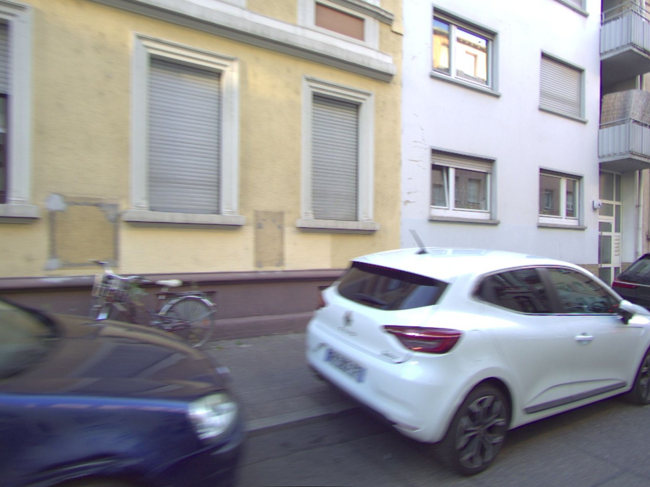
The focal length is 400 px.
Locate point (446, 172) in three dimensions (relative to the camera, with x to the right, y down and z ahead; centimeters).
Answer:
(251, -141, 837)

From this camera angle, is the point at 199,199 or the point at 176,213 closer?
the point at 176,213

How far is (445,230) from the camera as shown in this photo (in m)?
8.13

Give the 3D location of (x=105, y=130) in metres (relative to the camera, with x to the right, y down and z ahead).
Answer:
(-2.74, -1.35, 4.89)

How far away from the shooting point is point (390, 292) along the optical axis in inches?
115

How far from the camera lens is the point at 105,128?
488cm

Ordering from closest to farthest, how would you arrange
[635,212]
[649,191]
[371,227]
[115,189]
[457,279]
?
[457,279]
[115,189]
[371,227]
[635,212]
[649,191]

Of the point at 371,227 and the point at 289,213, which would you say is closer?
the point at 289,213

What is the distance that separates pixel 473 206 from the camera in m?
9.14

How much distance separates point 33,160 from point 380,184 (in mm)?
5139

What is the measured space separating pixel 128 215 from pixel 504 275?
4289 millimetres

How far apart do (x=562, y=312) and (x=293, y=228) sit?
3.91 meters

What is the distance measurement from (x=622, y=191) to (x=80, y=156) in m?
14.2

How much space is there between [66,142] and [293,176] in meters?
3.06

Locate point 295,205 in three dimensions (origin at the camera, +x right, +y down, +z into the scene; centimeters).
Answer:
(-48, -59, 633)

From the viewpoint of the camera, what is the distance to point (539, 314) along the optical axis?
127 inches

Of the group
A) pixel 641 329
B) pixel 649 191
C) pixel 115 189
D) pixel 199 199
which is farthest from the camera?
pixel 649 191

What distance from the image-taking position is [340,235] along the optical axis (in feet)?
22.3

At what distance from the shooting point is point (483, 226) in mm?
8741

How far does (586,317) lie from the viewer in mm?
3544

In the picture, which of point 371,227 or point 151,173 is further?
point 371,227

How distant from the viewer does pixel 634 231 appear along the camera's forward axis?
12264 millimetres

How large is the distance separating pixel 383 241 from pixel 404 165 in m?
1.45
